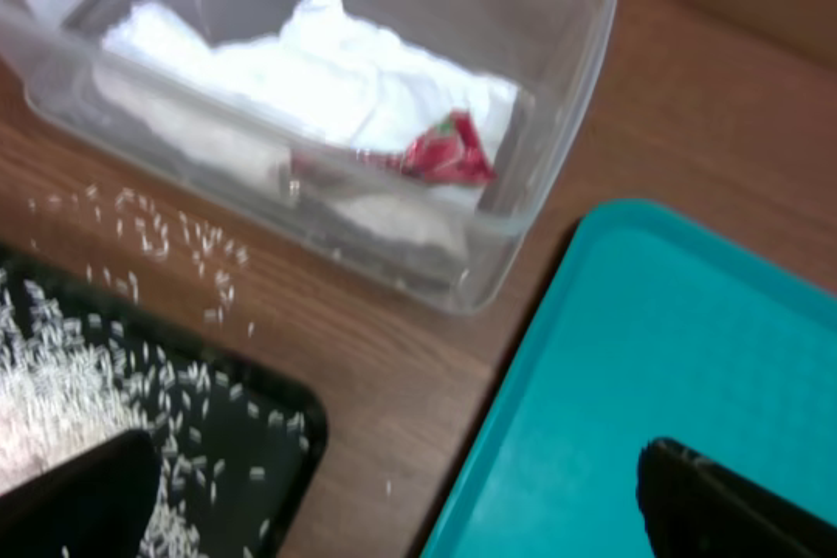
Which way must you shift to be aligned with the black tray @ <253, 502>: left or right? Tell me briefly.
The black tray @ <253, 502> is positioned to the gripper's left.
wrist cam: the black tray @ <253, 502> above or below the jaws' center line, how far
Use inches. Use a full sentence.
Aligning the fingers with the black tray @ <253, 502>, as seen in the wrist camera, takes a vertical move of 5.5 in down.
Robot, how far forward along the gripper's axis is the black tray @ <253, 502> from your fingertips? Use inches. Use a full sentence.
The gripper's remaining advance to be level with the black tray @ <253, 502> is 4.2 in.
